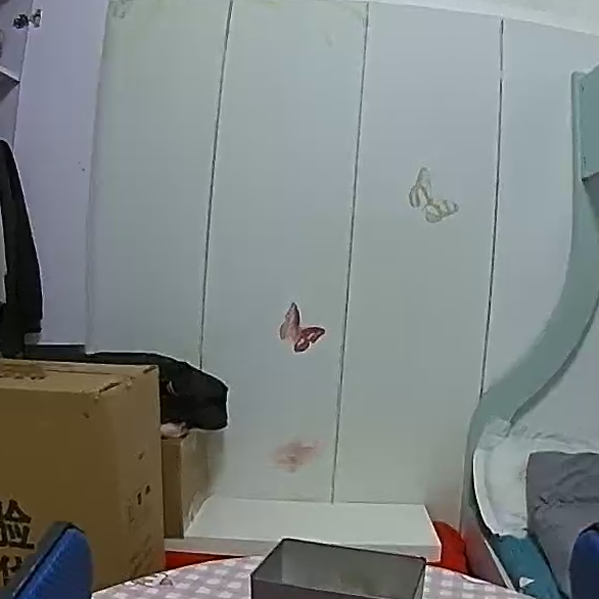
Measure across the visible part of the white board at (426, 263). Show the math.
Real size ≈ 38.7 cm
Endpoints: (351, 258), (490, 268)
Apparent size = √((490 − 351)² + (268 − 258)²) = 139 px
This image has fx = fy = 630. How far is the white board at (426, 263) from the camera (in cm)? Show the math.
Depth = focal length × real size / apparent size = 630 × 38.7 / 139 = 175.4 cm
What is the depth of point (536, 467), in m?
1.523
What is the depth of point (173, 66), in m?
1.665
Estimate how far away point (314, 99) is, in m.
1.672
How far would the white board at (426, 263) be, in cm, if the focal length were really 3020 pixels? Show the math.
Depth = focal length × real size / apparent size = 3020 × 38.7 / 139 = 840.8 cm
